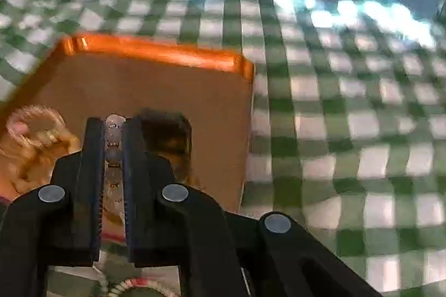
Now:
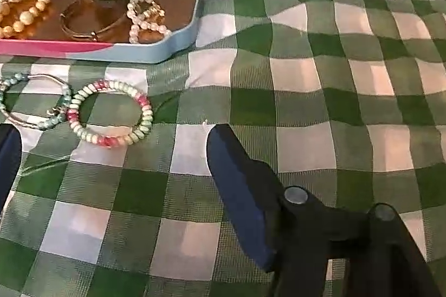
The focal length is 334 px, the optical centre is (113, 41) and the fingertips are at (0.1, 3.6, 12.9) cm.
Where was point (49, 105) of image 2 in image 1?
[85, 292]
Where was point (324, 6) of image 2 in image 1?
[357, 197]
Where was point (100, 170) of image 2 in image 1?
out of view
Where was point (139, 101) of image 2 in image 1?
out of view
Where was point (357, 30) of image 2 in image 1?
[380, 223]
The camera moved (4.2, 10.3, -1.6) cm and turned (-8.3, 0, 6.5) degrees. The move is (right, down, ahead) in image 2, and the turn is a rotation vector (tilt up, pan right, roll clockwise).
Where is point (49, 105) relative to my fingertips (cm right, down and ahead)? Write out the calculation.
Same point in image 1: (85, 292)
Lens distortion: too large to triangulate
Depth ≈ 22.3 cm
Right of the camera ≈ -4.4 cm
Down from the camera ≈ 4.4 cm
From the fingertips = (right, down, depth) - fingertips = (-4.4, 4.4, 22.3) - (0.1, 3.6, 12.9) = (-4.5, 0.8, 9.4) cm
Would the fingertips close on that exact spot? no
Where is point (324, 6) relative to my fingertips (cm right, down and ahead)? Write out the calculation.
Same point in image 1: (357, 197)
Lens distortion: too large to triangulate
Depth ≈ 22.6 cm
Right of the camera ≈ 16.8 cm
Down from the camera ≈ -2.8 cm
From the fingertips = (right, down, depth) - fingertips = (16.8, -2.8, 22.6) - (0.1, 3.6, 12.9) = (16.7, -6.4, 9.7) cm
Would the fingertips close on that exact spot? no
